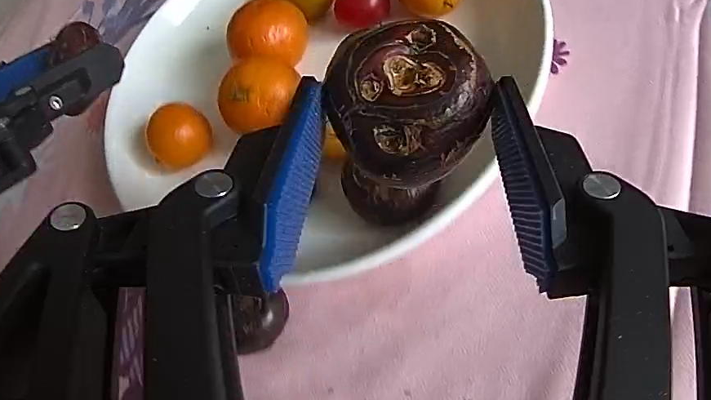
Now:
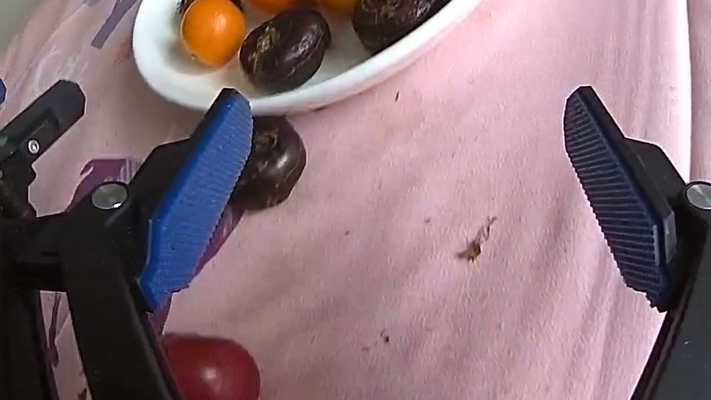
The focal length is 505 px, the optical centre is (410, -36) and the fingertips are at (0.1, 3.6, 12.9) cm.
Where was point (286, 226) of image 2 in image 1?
[270, 372]
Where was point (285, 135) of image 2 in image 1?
[269, 298]
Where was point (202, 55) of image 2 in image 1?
[164, 159]
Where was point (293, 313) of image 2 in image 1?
out of view
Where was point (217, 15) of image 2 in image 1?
[184, 126]
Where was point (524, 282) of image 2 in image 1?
out of view
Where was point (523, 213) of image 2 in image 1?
out of view
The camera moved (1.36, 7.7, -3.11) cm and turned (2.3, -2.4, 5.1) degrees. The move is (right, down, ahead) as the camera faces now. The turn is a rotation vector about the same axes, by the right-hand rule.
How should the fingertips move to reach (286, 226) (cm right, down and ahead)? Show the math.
In image 1: (270, 372)
Lens distortion: too large to triangulate
Depth by eye ≈ 18.3 cm
Right of the camera ≈ -5.1 cm
Down from the camera ≈ 10.8 cm
From the fingertips = (right, down, depth) - fingertips = (-5.1, 10.8, 18.3) - (0.1, 3.6, 12.9) = (-5.2, 7.2, 5.4) cm
Would closing now pinch that exact spot? no
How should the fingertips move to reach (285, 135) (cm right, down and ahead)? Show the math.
In image 1: (269, 298)
Lens distortion: too large to triangulate
Depth by eye ≈ 19.9 cm
Right of the camera ≈ -5.3 cm
Down from the camera ≈ 7.2 cm
From the fingertips = (right, down, depth) - fingertips = (-5.3, 7.2, 19.9) - (0.1, 3.6, 12.9) = (-5.4, 3.6, 7.0) cm
Would closing now pinch that exact spot? no
